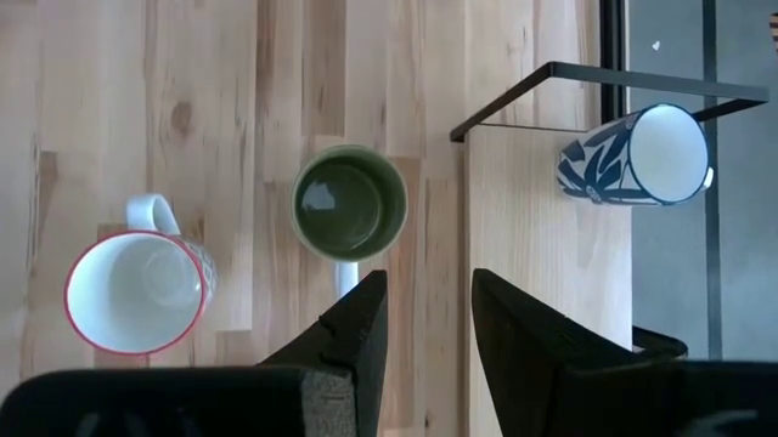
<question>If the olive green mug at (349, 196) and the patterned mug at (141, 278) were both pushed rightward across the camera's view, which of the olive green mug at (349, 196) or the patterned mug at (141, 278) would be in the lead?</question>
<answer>the olive green mug</answer>
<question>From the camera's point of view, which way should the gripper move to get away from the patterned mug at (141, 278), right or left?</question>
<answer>right</answer>
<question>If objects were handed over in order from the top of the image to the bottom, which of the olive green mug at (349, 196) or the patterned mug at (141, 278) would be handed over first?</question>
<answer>the olive green mug</answer>
